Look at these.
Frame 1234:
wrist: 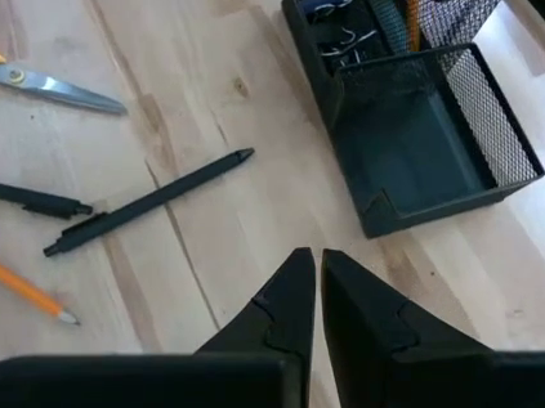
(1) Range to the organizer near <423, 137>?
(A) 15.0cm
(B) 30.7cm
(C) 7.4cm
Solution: B
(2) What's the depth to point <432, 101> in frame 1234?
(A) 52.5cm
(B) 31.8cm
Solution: B
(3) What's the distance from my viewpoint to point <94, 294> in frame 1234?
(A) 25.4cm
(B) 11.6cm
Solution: A
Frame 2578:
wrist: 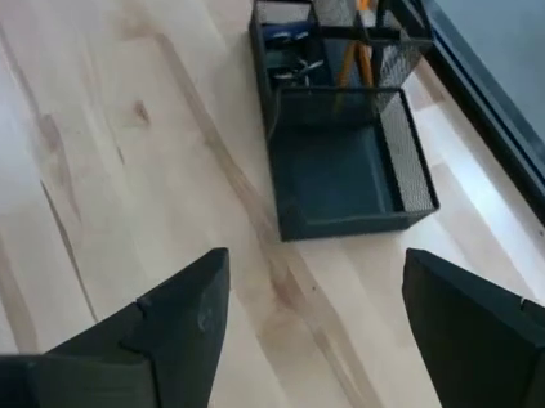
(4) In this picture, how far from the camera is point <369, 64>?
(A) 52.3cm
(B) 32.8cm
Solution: B
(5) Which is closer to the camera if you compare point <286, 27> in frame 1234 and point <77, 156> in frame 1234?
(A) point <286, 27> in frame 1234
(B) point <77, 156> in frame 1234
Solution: B
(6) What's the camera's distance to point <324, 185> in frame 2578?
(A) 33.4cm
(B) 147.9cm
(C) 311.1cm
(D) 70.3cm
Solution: A
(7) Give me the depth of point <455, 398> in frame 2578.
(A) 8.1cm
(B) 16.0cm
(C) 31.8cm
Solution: A
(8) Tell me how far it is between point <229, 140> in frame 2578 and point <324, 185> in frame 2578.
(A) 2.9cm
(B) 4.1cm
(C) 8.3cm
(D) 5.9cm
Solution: C
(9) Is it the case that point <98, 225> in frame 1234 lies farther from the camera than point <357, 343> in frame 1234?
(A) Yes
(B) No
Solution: A
